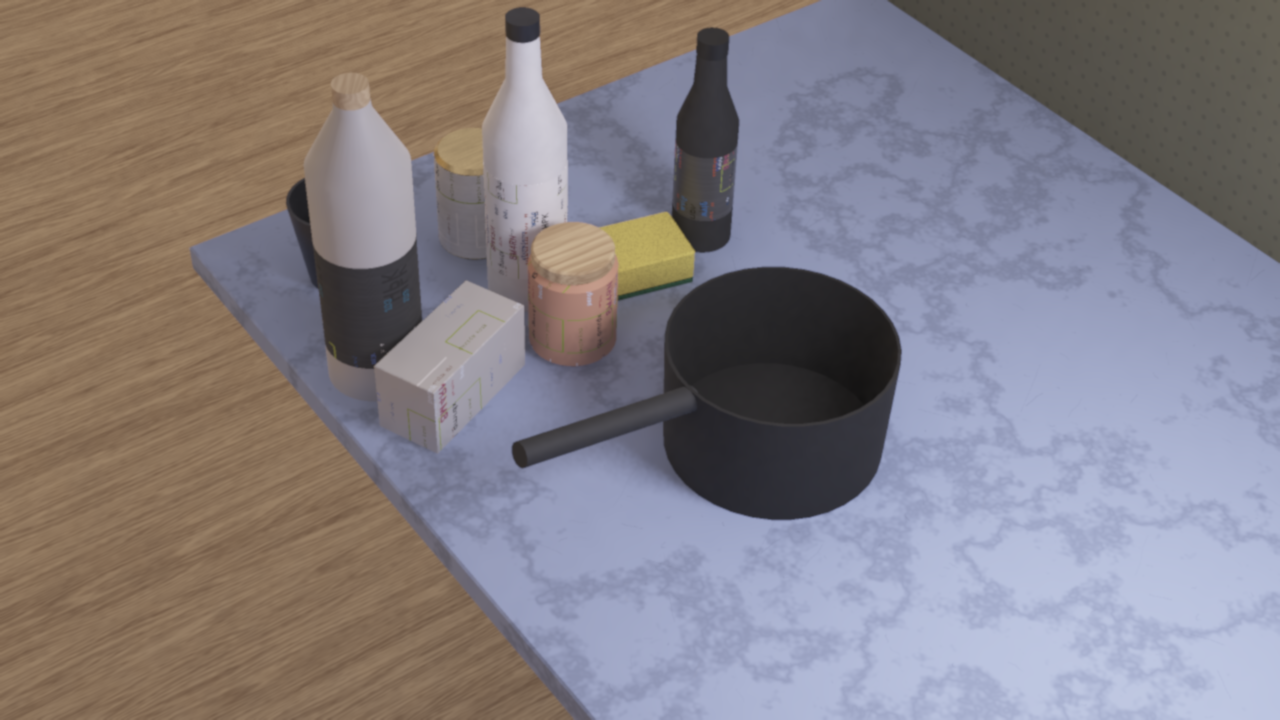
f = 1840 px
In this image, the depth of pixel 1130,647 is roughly 1.47 m.
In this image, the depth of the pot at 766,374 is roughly 1.68 m.
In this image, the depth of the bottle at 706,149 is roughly 1.73 m.
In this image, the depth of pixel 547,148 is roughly 1.62 m.
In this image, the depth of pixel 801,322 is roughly 1.66 m.
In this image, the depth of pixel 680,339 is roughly 1.61 m.
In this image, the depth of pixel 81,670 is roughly 2.48 m.
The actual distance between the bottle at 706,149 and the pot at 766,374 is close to 0.22 m.
